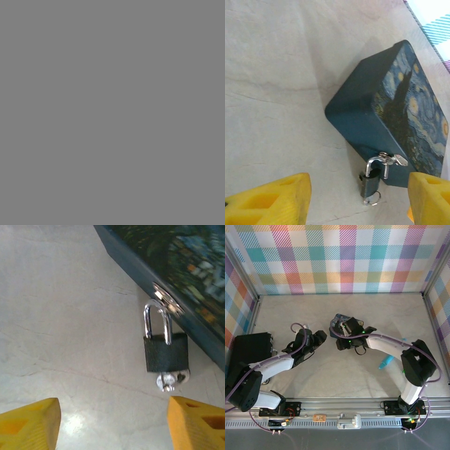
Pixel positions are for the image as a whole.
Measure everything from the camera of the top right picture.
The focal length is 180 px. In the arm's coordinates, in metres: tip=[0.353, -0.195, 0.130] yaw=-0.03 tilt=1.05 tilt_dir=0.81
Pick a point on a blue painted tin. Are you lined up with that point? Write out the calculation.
Blue painted tin: pixel (398, 112)
Spot straight below the gripper: (265, 173)
Gap right in the picture ≈ 0.096 m
Gap up in the picture ≈ 0.060 m
Picture right, in the arm's axes = (cos(yaw), sin(yaw)) = (cos(-0.03), sin(-0.03)) = (1.000, -0.030)
Picture up, in the arm's axes = (-sin(yaw), cos(yaw)) = (0.030, 1.000)
Move = gap right · picture right + gap up · picture up = 0.096 · (1.000, -0.030) + 0.060 · (0.030, 1.000) = (0.098, 0.057) m
New position = tip + move = (0.353, -0.195) + (0.098, 0.057) = (0.451, -0.138) m
Length of the move = √(0.098² + 0.057²) = 0.113 m
Lined up (within 0.02 m)? 0.113 ≥ 0.02, so no
